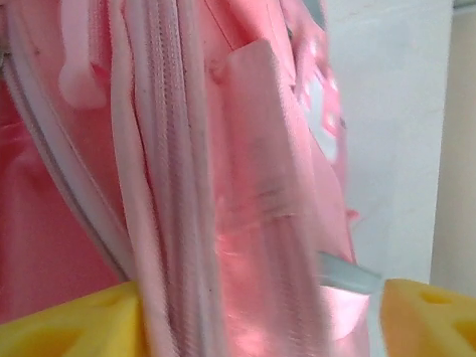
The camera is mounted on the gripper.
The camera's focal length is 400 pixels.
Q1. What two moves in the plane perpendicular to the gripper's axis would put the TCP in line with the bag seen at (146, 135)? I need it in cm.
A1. Left by 2.6 cm; up by 3.9 cm.

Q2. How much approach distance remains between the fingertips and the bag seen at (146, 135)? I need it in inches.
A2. 0.3 in.

